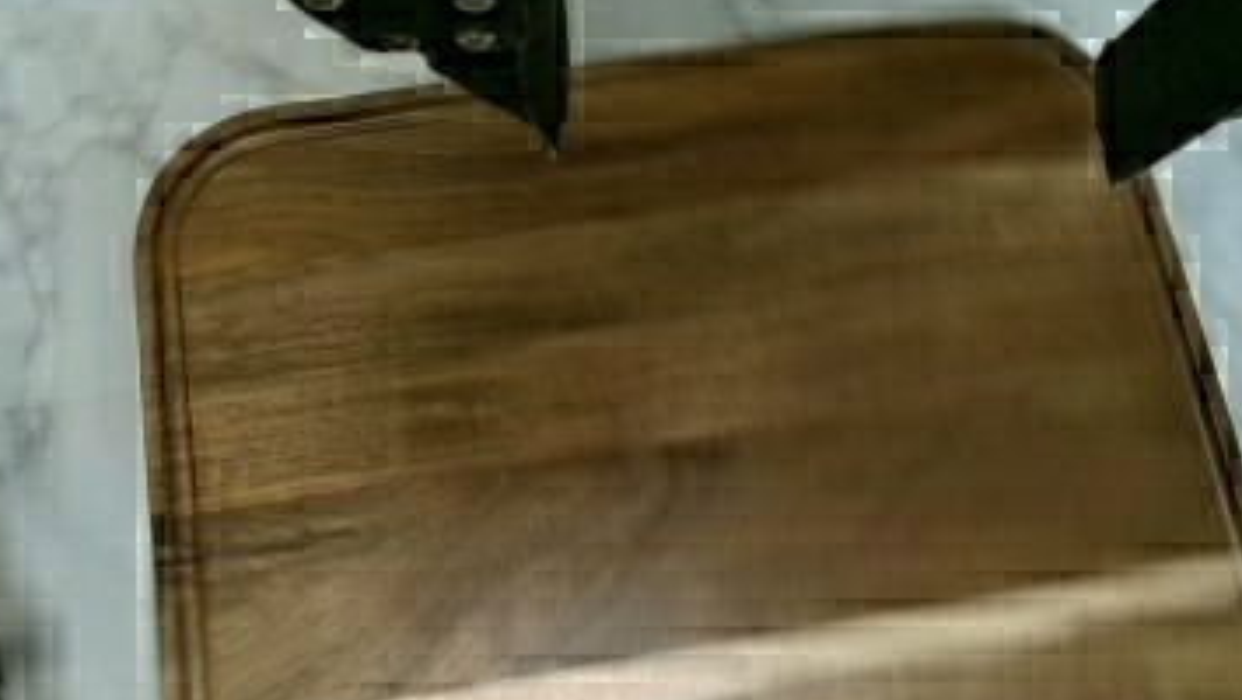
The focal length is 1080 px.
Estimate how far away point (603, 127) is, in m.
0.42
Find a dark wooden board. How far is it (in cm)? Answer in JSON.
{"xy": [697, 442], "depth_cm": 39.3}
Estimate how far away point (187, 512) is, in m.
0.38
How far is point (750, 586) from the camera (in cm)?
38.1
